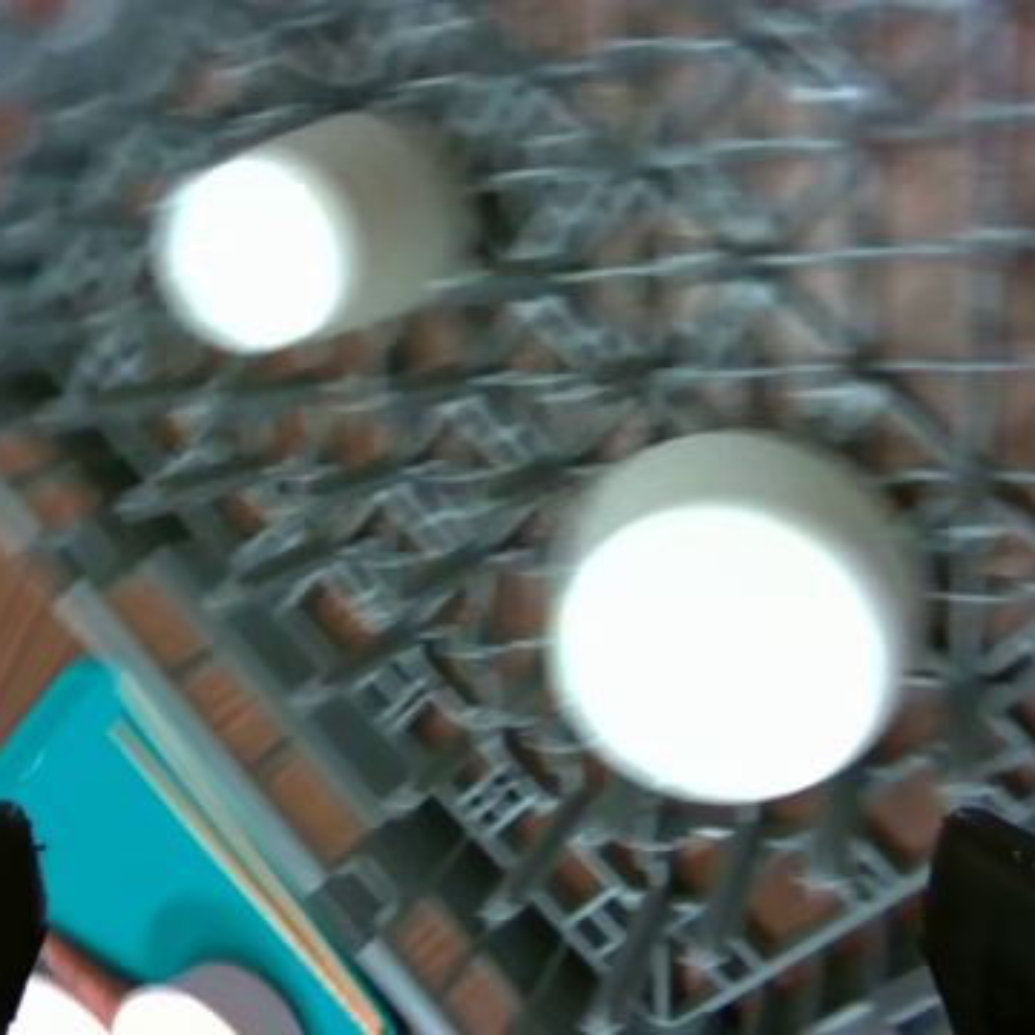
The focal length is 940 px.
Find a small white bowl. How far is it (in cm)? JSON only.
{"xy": [734, 599], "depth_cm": 25.6}
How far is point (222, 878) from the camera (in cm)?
53.6
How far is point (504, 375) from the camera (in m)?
0.372
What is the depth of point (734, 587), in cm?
25.6
